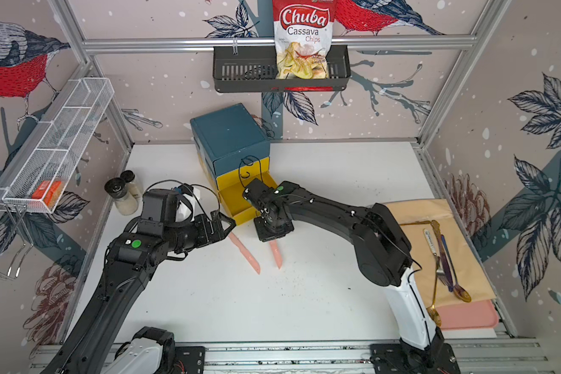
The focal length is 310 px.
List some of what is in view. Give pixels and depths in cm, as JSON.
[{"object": "black cap shaker bottle", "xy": [116, 187], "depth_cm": 94.9}]
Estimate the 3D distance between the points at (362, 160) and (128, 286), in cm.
93.2
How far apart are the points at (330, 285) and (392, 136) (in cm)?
71.1
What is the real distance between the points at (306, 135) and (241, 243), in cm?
53.6
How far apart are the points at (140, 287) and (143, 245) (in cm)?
6.6
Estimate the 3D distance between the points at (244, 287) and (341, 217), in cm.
42.1
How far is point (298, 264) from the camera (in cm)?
91.2
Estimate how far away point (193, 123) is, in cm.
98.4
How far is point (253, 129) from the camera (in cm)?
96.4
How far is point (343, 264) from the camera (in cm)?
91.3
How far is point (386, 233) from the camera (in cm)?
59.2
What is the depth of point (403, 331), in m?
0.646
